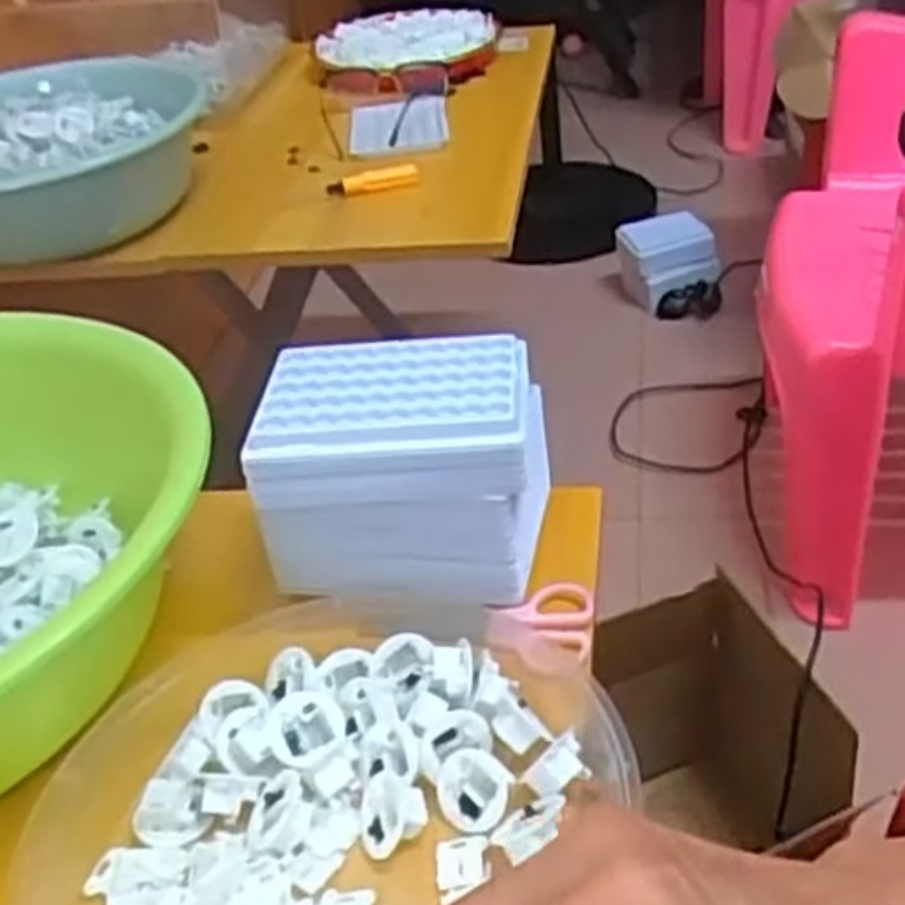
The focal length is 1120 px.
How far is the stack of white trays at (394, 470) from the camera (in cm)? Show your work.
Endpoints: (240, 468), (548, 468)
Real size ≈ 15.4 cm
Size in pixels = 548 - 240 = 308 px
Distance from the camera = focal length * real size / size in pixels = 1120 * 15.4 / 308 = 56.0 cm
